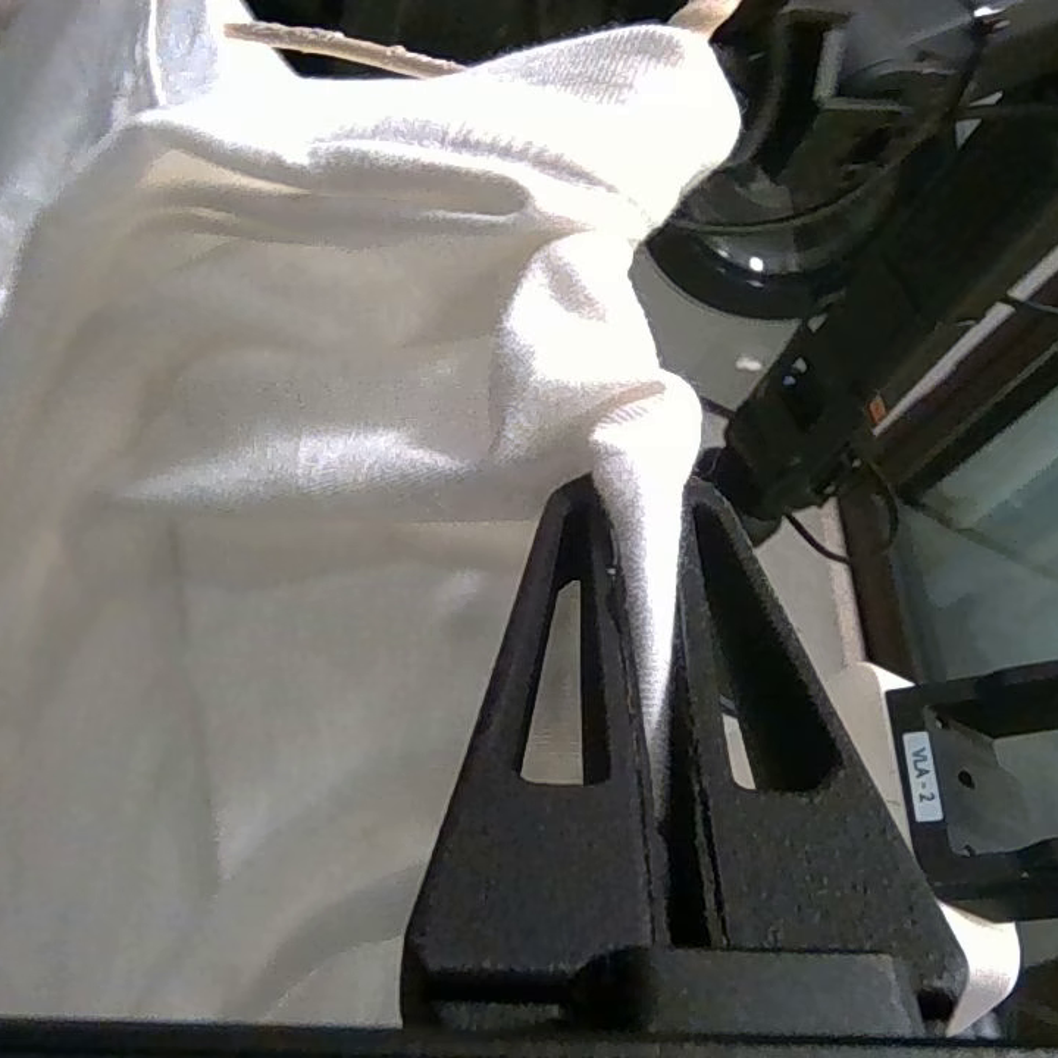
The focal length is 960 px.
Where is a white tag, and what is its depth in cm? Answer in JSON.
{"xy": [922, 775], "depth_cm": 39.3}
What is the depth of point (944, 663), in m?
1.535
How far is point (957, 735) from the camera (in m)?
0.408
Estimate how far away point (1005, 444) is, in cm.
162.9
